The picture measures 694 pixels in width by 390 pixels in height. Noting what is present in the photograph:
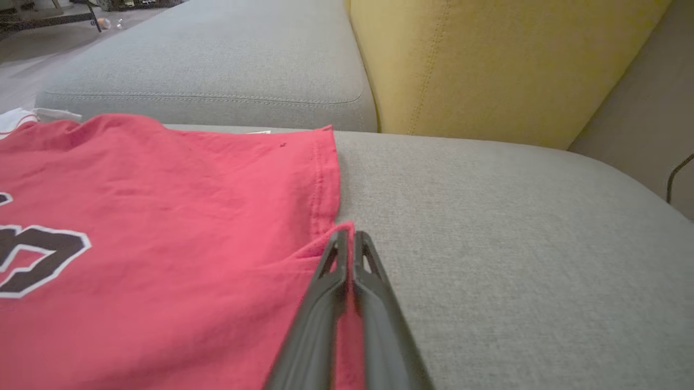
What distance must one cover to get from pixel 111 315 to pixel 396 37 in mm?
460

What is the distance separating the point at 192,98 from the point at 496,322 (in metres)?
0.46

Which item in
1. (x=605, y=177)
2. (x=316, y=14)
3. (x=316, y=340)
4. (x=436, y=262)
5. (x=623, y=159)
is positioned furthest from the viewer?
(x=316, y=14)

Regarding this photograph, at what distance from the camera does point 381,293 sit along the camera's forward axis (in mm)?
74

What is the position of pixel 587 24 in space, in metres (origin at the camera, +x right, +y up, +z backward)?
(0.281, 0.225, -0.295)

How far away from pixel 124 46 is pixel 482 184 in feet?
1.99

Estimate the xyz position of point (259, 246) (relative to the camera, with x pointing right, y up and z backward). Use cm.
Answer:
(-4.7, -1.6, -14.2)

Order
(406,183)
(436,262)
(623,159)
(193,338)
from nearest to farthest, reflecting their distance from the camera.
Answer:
(193,338)
(436,262)
(406,183)
(623,159)

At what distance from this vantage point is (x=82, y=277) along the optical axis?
0.12 metres

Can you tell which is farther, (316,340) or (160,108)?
(160,108)

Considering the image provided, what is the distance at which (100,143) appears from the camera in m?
0.19

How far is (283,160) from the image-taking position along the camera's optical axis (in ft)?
0.65

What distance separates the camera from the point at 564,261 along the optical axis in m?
0.17

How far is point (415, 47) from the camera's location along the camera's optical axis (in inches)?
13.72

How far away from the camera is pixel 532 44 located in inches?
12.29

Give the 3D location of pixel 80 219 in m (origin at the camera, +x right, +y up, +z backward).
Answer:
(-0.150, -0.002, -0.146)

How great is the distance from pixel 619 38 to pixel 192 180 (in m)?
0.50

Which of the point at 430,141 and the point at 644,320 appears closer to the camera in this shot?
the point at 644,320

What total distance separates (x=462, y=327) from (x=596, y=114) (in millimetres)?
468

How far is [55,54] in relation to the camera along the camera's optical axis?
1380mm

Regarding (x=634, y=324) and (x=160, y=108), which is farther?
(x=160, y=108)

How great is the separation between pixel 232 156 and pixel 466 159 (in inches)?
8.34

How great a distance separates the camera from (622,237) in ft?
0.65
